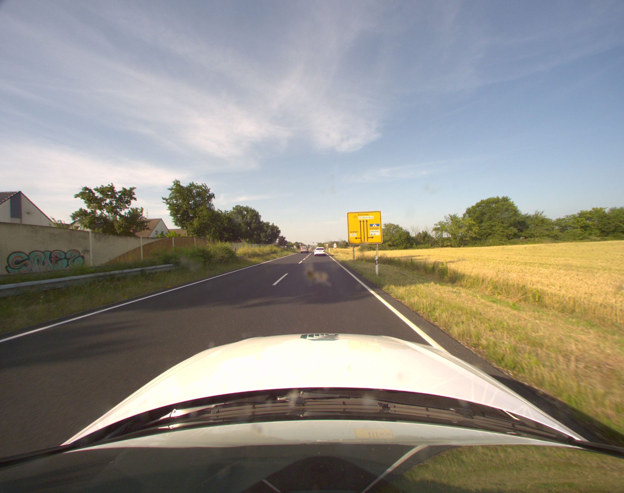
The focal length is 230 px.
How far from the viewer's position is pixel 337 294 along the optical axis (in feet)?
24.1

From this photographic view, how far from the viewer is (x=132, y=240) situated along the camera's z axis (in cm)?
2575

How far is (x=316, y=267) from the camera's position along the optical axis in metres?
17.3

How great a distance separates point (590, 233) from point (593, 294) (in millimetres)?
98916

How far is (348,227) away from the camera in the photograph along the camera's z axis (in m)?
23.8

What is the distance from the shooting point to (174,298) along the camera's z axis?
713 cm

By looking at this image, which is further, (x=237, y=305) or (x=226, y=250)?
(x=226, y=250)

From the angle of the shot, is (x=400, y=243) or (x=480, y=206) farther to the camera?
(x=480, y=206)

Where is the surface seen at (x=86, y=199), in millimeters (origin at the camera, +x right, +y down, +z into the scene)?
(-24691, -4825, 25020)

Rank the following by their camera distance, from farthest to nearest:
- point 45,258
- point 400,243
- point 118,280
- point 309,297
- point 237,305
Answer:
point 400,243, point 45,258, point 118,280, point 309,297, point 237,305

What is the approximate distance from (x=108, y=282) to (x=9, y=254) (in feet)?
48.9

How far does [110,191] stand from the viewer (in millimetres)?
25568

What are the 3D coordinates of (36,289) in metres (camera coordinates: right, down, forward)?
(-7.68, 1.19, 6.41)

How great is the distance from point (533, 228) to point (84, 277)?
98702 mm

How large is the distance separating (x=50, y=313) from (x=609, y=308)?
14.0m

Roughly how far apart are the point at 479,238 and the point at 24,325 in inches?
3239

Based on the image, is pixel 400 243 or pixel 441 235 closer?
pixel 400 243

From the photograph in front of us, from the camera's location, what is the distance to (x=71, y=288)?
7235 mm

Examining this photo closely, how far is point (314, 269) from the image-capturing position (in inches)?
609

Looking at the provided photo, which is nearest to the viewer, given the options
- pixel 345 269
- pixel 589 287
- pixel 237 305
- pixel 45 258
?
pixel 237 305

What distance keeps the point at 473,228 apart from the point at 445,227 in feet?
22.8

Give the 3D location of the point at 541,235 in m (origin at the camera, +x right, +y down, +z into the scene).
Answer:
(66.72, -2.88, 69.07)

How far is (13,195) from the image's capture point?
31.3 metres
